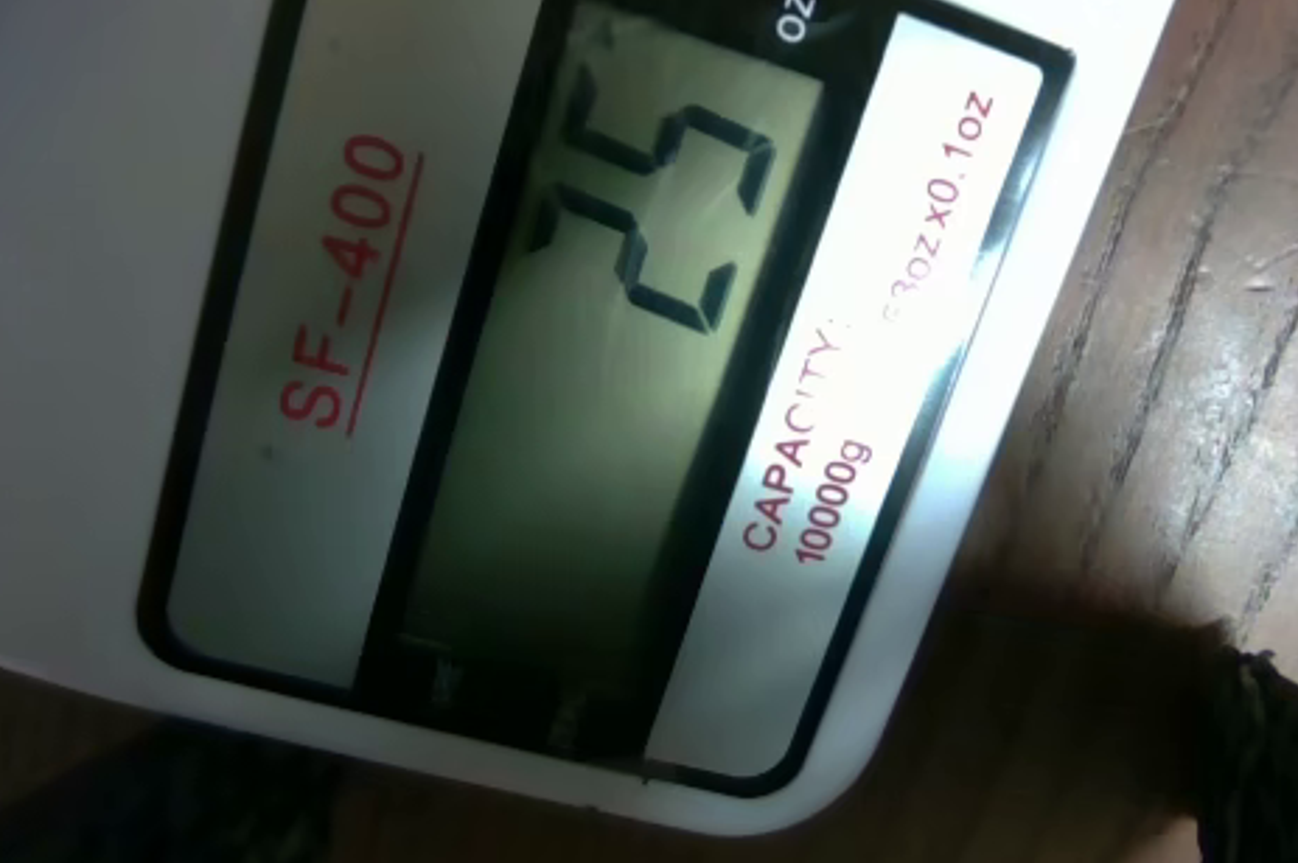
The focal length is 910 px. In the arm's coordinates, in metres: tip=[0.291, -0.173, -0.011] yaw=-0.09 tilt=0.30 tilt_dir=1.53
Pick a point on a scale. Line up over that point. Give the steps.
Scale: pixel (475, 239)
Spot straight below the gripper: (760, 721)
Offset right in the picture ≈ -0.022 m
Offset up in the picture ≈ 0.049 m
Picture right, in the arm's axes = (cos(yaw), sin(yaw)) = (cos(-0.09), sin(-0.09)) = (0.996, -0.090)
Picture up, in the arm's axes = (-sin(yaw), cos(yaw)) = (0.090, 0.996)
Move = offset right · picture right + offset up · picture up = -0.022 · (0.996, -0.090) + 0.049 · (0.090, 0.996) = (-0.018, 0.051) m
Target = tip + move = (0.291, -0.173) + (-0.018, 0.051) = (0.273, -0.122) m
Distance to move = √((-0.018)² + 0.051²) = 0.054 m
Lined up to begin with (within 0.02 m)? 0.054 ≥ 0.02, so no
